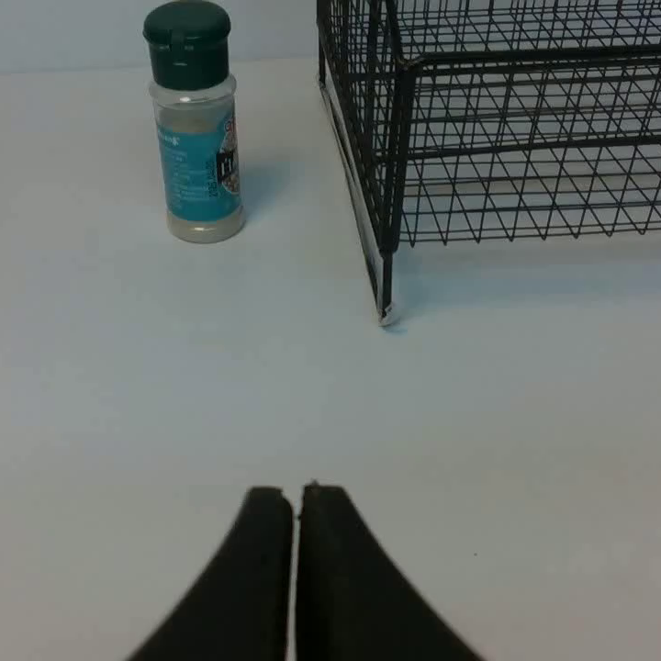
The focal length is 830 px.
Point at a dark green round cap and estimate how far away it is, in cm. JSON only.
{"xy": [196, 65], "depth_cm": 34.6}
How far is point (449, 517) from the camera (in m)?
0.287
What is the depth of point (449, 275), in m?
0.389
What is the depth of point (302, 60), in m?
0.570
